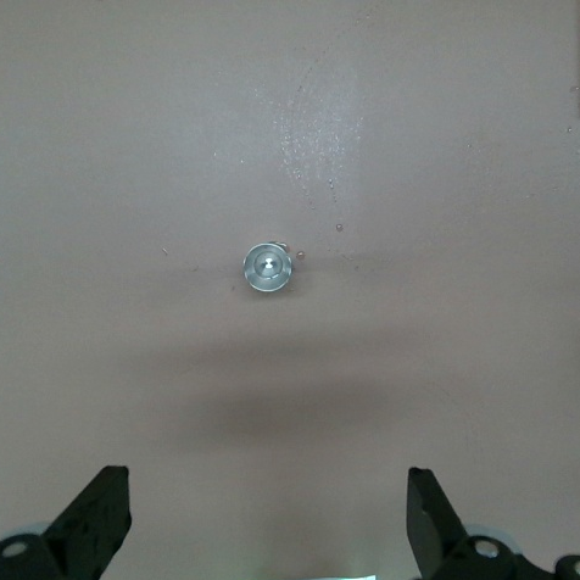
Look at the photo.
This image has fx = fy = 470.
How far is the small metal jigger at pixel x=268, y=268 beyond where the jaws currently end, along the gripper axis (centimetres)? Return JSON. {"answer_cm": 31.3}
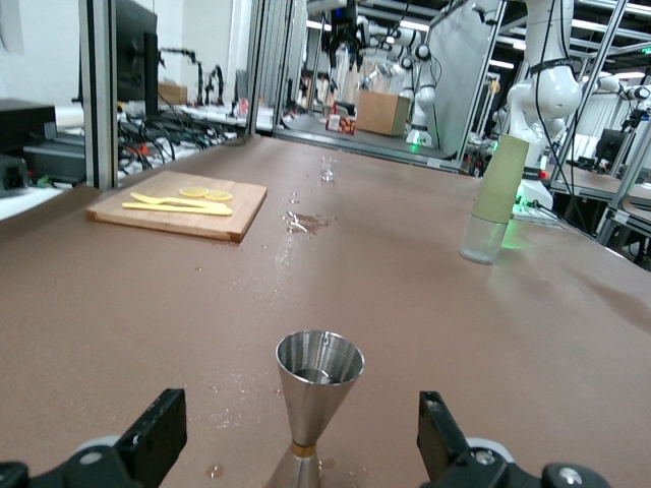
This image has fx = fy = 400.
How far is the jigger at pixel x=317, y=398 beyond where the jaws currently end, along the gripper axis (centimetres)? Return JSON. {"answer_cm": 4.3}
